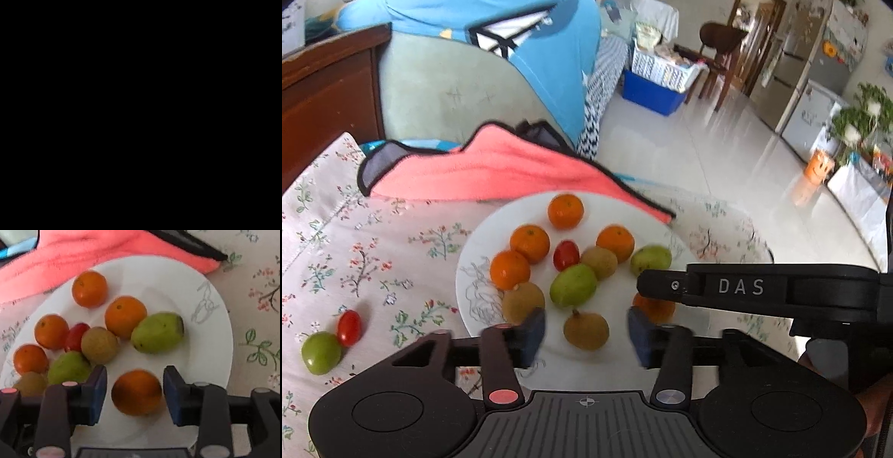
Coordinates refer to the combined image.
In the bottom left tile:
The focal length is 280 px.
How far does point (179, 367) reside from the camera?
0.621 ft

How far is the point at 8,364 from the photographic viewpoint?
0.25 meters

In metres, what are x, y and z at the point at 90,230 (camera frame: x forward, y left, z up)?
(0.277, 0.053, 0.120)

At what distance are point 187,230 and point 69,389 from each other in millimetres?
226

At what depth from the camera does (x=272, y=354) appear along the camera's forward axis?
0.17 meters

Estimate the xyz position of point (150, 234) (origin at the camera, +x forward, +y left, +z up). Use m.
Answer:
(0.254, -0.011, 0.105)

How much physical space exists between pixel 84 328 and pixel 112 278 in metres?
0.06

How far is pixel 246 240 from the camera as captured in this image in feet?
0.76

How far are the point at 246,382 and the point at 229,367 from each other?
0.068 ft

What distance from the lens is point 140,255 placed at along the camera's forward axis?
0.25 m

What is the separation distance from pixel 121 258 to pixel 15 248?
269mm

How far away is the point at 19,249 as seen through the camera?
1.372ft

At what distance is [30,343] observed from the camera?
259 mm

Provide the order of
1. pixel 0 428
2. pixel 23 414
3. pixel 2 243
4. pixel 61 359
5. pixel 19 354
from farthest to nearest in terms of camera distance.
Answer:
pixel 2 243
pixel 19 354
pixel 61 359
pixel 23 414
pixel 0 428

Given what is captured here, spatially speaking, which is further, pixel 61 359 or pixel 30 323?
pixel 30 323

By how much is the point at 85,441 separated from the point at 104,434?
15 millimetres

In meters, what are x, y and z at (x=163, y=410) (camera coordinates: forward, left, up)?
(0.176, -0.015, -0.043)

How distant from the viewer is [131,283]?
9.70 inches

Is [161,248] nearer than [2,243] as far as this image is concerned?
Yes

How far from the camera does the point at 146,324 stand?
0.19 meters

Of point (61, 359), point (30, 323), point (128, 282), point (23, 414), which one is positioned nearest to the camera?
point (23, 414)

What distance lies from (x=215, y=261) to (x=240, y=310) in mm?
46

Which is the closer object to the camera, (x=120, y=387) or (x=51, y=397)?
(x=51, y=397)
